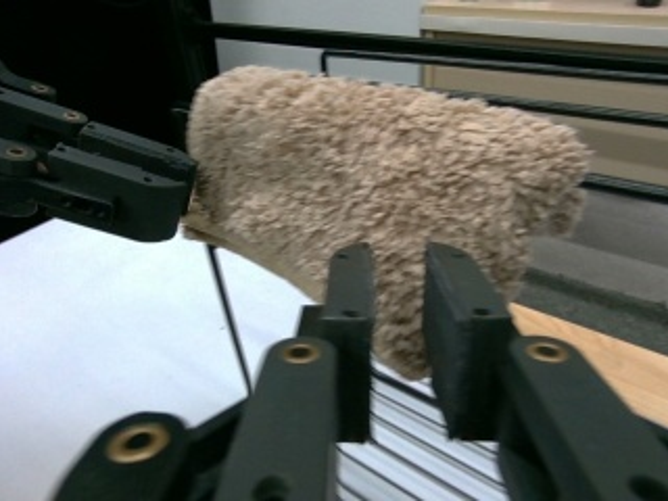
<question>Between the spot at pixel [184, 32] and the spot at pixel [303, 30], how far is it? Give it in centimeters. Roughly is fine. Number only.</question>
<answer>47</answer>
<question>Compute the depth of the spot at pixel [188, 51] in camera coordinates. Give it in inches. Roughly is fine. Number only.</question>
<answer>59</answer>
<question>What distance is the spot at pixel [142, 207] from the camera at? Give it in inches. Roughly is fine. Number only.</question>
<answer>6</answer>
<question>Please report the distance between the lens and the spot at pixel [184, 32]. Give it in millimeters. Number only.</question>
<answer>1456</answer>
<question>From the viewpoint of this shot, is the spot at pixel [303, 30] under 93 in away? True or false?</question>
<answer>True</answer>
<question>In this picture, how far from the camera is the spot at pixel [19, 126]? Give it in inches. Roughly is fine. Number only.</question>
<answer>7</answer>
